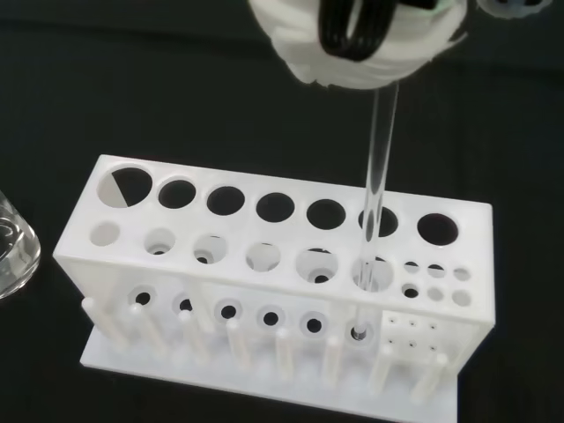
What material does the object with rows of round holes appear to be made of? White plastic
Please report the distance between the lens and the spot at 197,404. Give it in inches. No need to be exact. The spot at 197,404 sits about 13 in away.
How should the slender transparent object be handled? It should be held gently and kept upright, as it may be fragile.
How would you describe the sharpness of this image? The image is somewhat soft and slightly blurred.
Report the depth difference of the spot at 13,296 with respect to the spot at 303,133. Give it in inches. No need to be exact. My estimate is -3 in.
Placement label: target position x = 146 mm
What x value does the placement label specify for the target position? The label specifies an x value of 146 mm.
